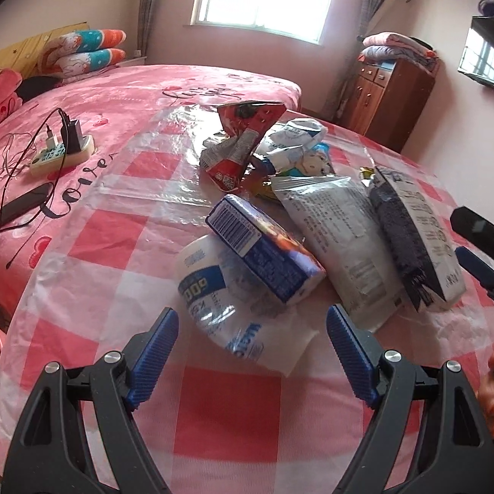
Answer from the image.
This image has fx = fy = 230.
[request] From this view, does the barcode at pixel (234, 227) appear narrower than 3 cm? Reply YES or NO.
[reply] YES
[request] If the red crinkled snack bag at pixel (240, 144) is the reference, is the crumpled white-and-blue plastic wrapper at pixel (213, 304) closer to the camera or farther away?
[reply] closer
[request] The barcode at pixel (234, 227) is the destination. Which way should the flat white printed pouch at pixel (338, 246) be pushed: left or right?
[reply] left
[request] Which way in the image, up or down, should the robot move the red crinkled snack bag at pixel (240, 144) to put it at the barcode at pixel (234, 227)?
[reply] down
